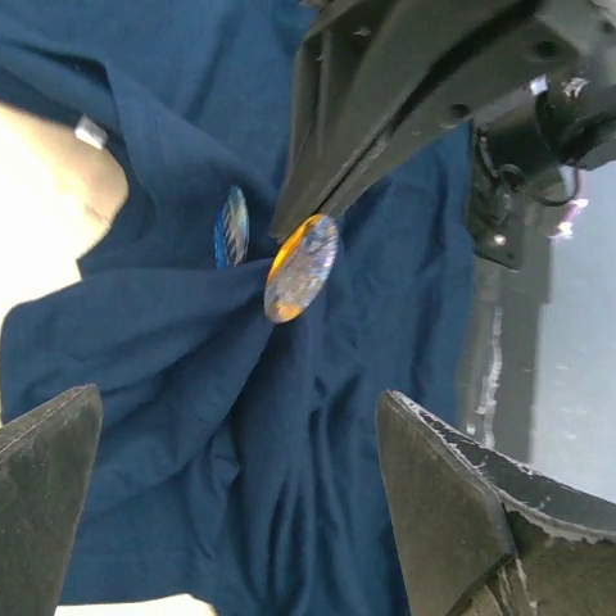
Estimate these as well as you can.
**Question:** Which side of centre, left or right, is the only one the part of the garment located at (150,372) is absent from?
**Answer:** right

**Question:** Pushing the garment located at (150,372) rightward: does that bring it nearer the image centre?
**Answer:** yes

